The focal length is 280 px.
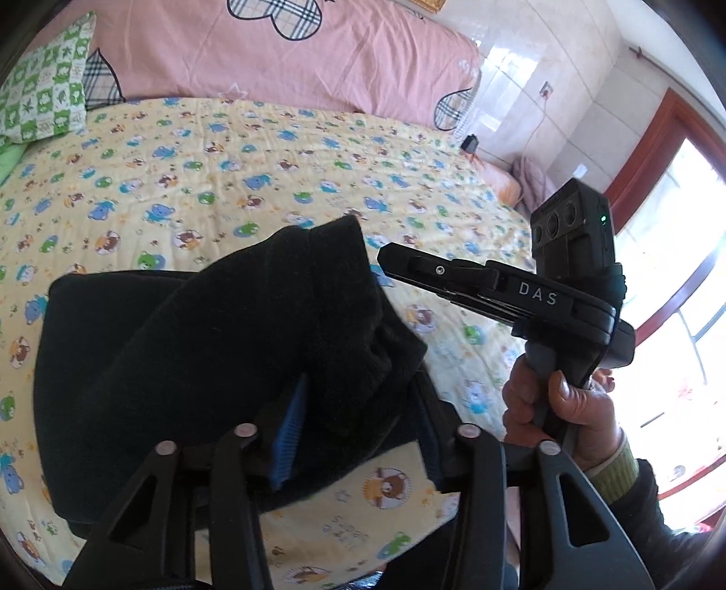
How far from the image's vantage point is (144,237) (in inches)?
8.76

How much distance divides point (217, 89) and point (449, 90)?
2.109 ft

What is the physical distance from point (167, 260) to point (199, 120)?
32.3cm

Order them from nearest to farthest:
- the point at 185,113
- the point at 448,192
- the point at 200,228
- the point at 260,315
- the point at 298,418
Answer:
the point at 298,418 < the point at 260,315 < the point at 200,228 < the point at 185,113 < the point at 448,192

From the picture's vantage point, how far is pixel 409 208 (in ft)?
1.32

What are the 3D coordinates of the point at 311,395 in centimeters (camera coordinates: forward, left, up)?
(11.6, 2.0, -4.0)

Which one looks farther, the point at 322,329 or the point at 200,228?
the point at 200,228

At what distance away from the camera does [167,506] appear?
0.04m

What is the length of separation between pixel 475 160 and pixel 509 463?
1.28 metres

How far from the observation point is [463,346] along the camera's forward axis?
0.26 meters

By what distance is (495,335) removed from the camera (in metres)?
0.29

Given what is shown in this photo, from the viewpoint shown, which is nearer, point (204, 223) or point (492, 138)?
point (204, 223)

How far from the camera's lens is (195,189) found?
286 mm

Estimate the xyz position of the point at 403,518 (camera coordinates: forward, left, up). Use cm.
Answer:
(15.2, -3.2, -15.1)

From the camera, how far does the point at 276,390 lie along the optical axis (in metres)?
0.12

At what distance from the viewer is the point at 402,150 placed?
54.0cm

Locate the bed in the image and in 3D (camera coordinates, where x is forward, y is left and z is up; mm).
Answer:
[272, 172], at (345, 118, 182)

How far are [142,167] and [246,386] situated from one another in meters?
0.36
